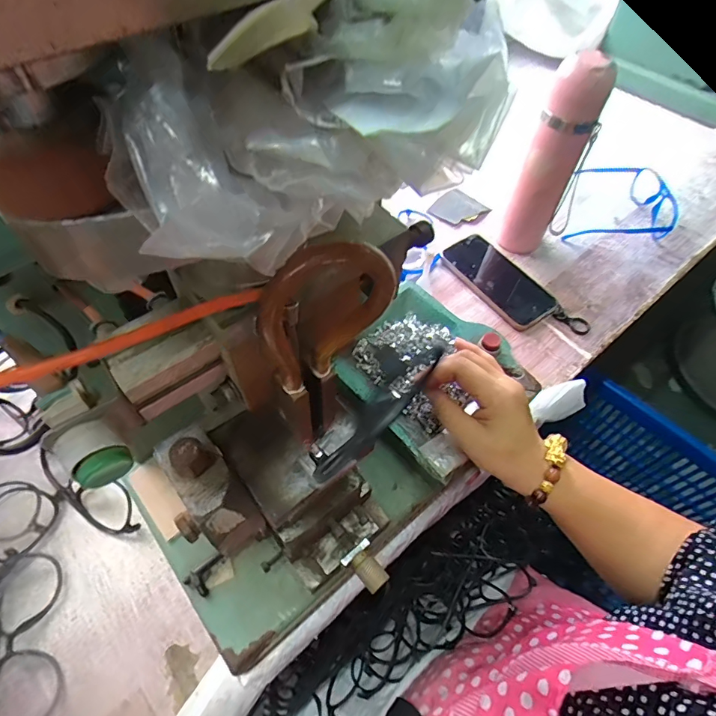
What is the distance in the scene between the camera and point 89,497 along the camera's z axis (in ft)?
1.414

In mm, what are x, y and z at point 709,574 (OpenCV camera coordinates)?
(248, 153, 311)

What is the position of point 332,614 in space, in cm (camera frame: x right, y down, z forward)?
(-2.2, 22.4, 38.4)

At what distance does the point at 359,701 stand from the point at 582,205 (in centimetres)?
78.7

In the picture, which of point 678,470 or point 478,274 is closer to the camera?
point 478,274

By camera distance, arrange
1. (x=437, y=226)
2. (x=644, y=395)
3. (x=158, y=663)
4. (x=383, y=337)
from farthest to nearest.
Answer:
(x=644, y=395)
(x=437, y=226)
(x=383, y=337)
(x=158, y=663)

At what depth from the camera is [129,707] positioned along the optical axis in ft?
1.126

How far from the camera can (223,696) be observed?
0.349 metres

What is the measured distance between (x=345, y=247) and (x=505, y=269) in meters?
0.540

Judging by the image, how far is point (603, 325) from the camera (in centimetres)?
57.4

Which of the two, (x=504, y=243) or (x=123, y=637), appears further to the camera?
(x=504, y=243)

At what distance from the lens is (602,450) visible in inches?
42.22

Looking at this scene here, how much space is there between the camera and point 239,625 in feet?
1.113

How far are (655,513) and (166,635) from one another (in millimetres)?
419

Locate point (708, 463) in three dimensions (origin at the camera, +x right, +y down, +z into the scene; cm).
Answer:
(68.1, 20.5, 85.8)

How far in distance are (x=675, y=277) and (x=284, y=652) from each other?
67.6cm

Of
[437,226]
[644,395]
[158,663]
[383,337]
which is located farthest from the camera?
[644,395]

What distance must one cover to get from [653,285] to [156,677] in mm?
730

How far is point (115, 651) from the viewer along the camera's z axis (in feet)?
1.192

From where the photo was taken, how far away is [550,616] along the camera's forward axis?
0.444 m

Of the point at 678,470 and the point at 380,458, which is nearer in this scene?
the point at 380,458

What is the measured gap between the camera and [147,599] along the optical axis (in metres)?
0.385

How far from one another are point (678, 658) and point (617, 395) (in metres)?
0.775
